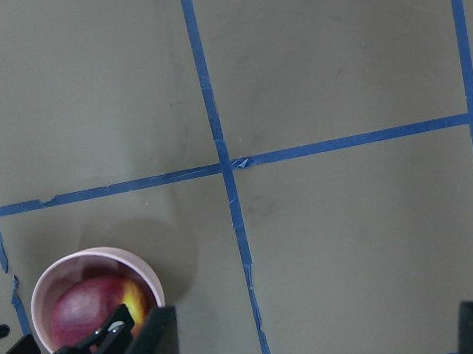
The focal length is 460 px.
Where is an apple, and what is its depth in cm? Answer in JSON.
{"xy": [83, 308], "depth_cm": 41.2}
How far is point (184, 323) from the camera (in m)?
0.47
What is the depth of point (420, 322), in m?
0.46
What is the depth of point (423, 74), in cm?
42.1
